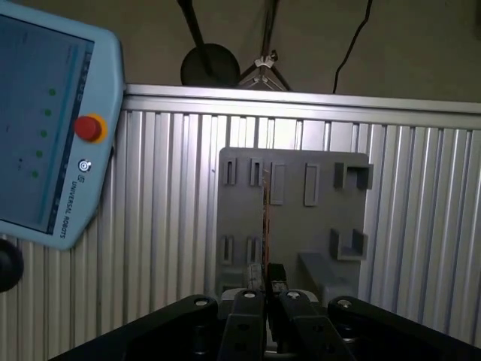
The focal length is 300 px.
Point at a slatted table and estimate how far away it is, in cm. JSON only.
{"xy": [166, 225], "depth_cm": 43.0}
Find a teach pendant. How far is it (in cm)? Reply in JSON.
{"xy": [45, 127], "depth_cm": 38.4}
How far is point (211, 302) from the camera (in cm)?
11.0
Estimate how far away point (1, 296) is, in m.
0.442
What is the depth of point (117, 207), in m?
0.426
